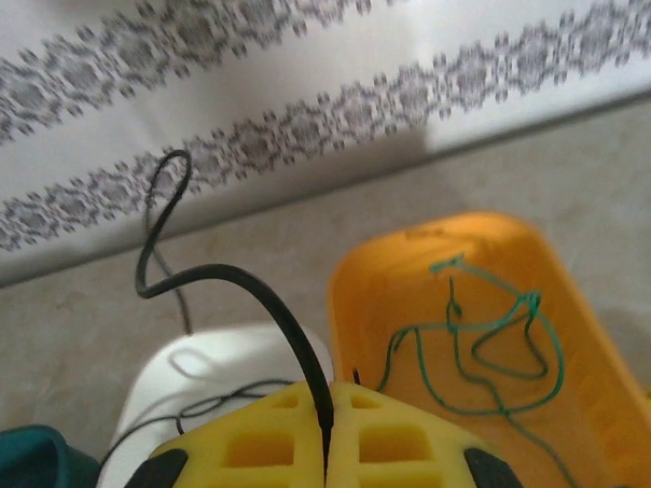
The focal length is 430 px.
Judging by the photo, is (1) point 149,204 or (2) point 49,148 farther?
(1) point 149,204

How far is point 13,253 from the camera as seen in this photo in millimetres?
553

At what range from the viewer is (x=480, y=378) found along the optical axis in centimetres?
31.1

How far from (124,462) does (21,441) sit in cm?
11.4

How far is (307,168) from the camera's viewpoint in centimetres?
49.5

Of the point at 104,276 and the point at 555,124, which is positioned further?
the point at 104,276

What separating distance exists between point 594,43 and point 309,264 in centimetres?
35.3

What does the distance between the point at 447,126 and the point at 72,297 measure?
48.8 centimetres

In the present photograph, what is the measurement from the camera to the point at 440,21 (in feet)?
1.26

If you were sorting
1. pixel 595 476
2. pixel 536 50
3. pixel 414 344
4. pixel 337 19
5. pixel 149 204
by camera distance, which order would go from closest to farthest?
1. pixel 595 476
2. pixel 414 344
3. pixel 337 19
4. pixel 536 50
5. pixel 149 204

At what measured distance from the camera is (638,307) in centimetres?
31.6

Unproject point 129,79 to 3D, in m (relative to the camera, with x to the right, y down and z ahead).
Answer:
(-0.186, -0.157, 0.397)

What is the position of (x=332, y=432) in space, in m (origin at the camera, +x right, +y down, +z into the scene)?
(0.001, 0.031, 0.069)

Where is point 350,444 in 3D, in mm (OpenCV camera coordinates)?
(4, 31, 66)

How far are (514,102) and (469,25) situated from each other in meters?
0.11

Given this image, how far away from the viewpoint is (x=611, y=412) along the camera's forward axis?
24.7 centimetres

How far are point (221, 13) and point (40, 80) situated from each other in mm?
186

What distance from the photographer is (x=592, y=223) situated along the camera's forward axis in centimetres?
36.9

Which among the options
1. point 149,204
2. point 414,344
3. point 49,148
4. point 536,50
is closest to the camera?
point 414,344

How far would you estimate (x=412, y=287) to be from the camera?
0.37 metres

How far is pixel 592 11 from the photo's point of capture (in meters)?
0.39

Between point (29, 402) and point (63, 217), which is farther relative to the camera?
point (63, 217)

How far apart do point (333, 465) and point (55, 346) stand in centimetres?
51.5
